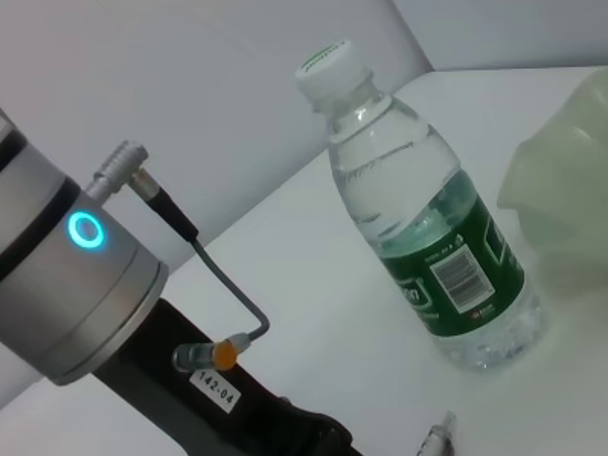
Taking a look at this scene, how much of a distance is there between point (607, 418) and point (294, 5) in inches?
24.06

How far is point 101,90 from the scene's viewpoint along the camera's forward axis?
858 millimetres

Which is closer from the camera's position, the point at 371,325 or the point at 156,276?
the point at 156,276

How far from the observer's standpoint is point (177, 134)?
890 millimetres

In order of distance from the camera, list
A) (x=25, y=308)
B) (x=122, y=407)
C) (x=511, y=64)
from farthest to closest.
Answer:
(x=511, y=64)
(x=122, y=407)
(x=25, y=308)

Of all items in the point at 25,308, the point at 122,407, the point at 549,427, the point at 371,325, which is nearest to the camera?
the point at 25,308

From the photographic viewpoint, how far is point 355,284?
0.638m

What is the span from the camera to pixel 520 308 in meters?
0.454

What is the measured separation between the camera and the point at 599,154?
52.1 cm

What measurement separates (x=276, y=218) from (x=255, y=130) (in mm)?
114

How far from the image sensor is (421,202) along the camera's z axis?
1.404 ft

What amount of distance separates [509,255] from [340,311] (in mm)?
187

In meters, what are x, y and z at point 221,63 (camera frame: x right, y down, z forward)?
(-0.077, -0.155, 0.891)

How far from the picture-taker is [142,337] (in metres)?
0.331

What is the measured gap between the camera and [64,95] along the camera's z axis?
84.9 centimetres

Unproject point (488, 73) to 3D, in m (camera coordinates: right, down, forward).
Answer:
(0.168, -0.140, 0.836)

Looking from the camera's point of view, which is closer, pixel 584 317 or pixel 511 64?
pixel 584 317

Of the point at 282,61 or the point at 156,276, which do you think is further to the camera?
the point at 282,61

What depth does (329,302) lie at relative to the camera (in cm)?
64.0

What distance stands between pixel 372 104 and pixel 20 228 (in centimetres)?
18.0

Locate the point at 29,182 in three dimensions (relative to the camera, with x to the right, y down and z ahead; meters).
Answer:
(-0.088, -0.014, 0.309)

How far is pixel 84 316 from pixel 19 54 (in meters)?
0.571

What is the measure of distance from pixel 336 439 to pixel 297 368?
0.812 feet
